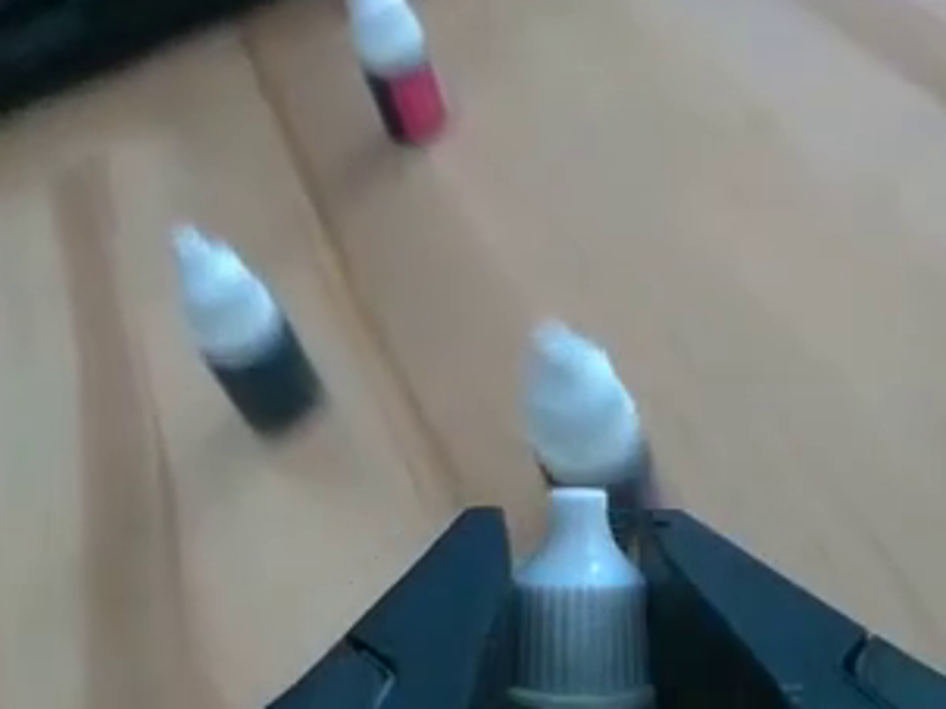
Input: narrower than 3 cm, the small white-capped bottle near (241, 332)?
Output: yes
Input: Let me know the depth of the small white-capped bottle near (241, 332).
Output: Maybe 20.3 cm.
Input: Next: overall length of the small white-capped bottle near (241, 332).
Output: I'd put the small white-capped bottle near (241, 332) at 4.8 cm.
